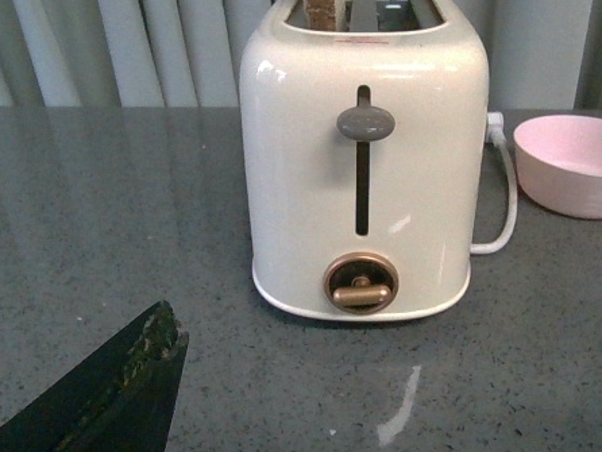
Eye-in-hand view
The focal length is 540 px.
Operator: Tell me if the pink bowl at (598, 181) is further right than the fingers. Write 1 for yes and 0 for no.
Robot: 1
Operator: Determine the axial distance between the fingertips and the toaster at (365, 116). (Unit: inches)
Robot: 5.1
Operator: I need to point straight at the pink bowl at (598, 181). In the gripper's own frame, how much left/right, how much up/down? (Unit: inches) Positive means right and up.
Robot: (6.9, -4.5)
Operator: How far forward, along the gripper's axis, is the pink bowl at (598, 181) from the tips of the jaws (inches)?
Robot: 10.3
